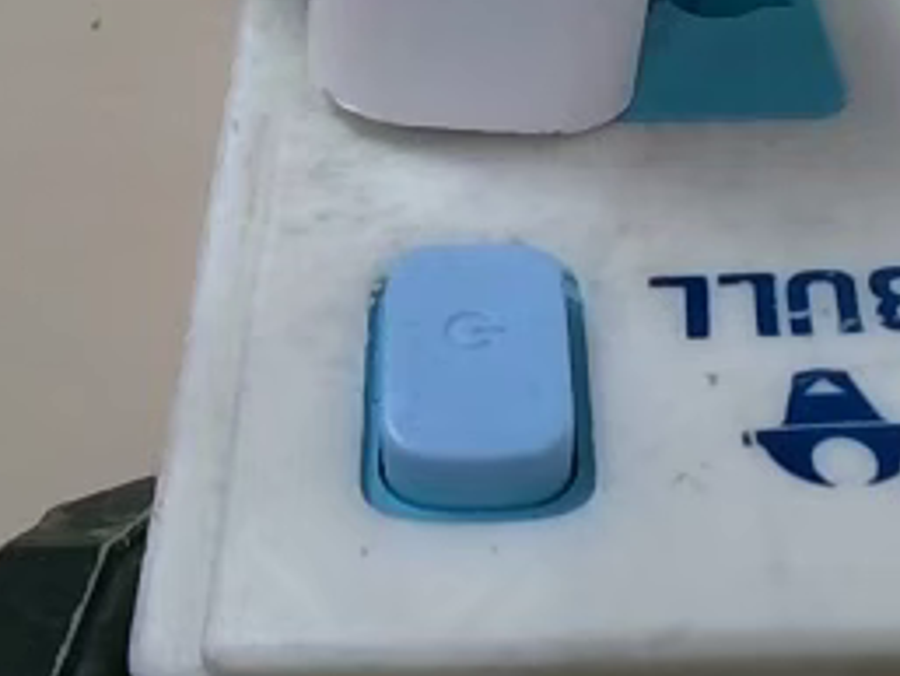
A grasp on the blue switch at (x=474, y=348) requires a jaw opening of about 1.1 cm.
In this image, the depth of the blue switch at (x=474, y=348) is roughly 7.7 cm.
The long white blue-socketed power strip at (x=660, y=513) appears at a camera distance of 7.4 cm.
The actual distance between the long white blue-socketed power strip at (x=660, y=513) and the blue switch at (x=474, y=348) is close to 1.4 cm.
